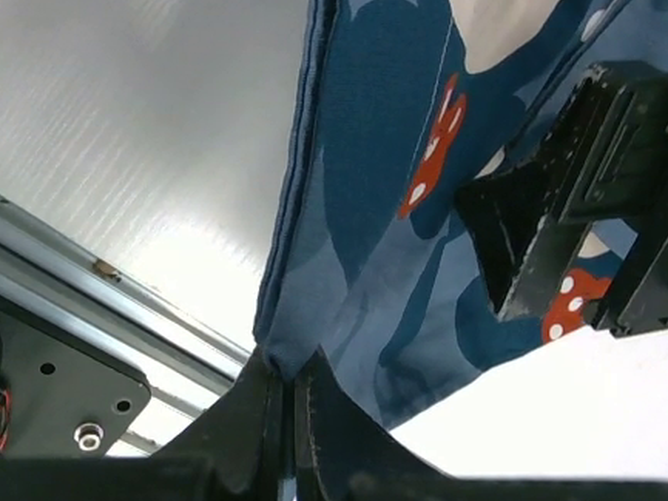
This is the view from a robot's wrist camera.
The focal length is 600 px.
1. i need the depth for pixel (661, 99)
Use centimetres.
18.4 centimetres
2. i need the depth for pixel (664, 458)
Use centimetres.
46.3 centimetres
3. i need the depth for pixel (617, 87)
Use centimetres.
18.0 centimetres
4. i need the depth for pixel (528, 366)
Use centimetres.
36.8 centimetres
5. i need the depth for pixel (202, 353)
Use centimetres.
29.1 centimetres
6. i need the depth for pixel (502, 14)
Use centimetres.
25.0 centimetres
